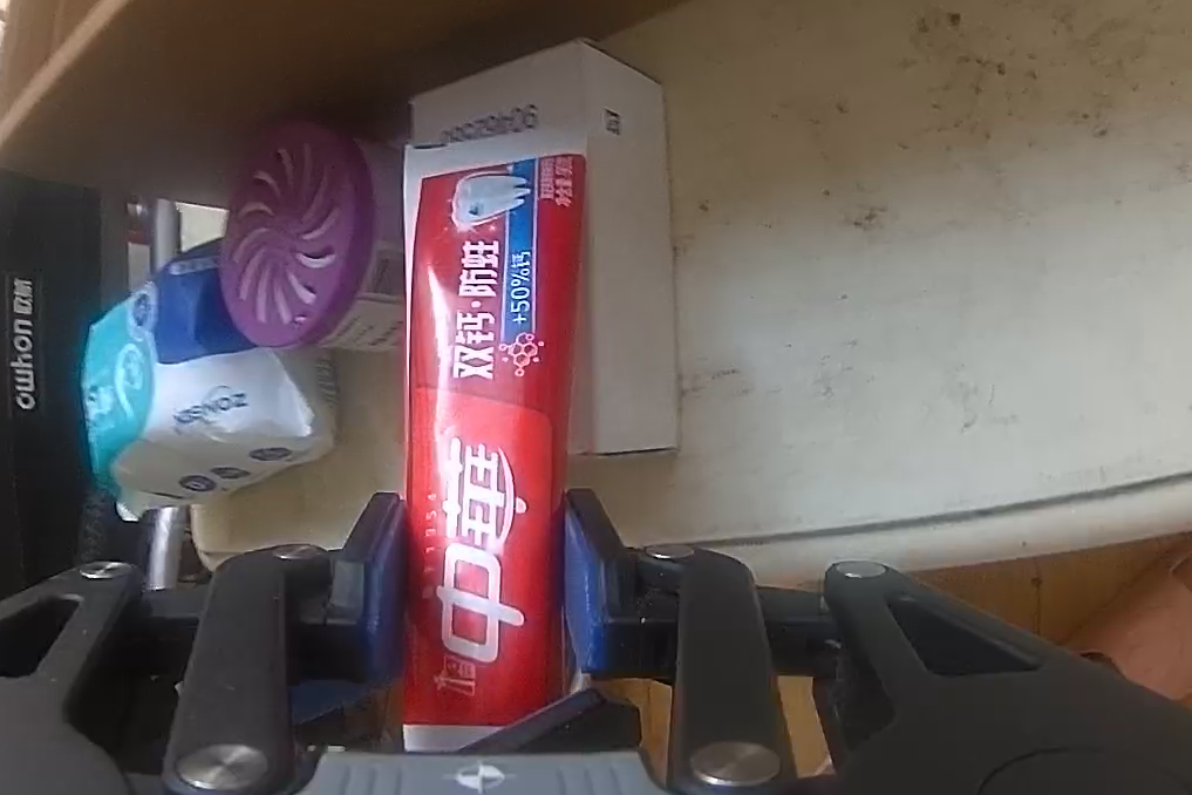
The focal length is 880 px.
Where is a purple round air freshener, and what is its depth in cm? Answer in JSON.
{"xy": [314, 210], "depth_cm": 23.6}
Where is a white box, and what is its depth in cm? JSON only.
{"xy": [569, 88], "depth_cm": 19.8}
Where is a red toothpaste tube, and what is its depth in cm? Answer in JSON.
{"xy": [490, 555], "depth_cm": 12.8}
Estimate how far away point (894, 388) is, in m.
0.174
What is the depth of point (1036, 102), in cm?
15.5
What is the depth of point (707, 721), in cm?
6.2
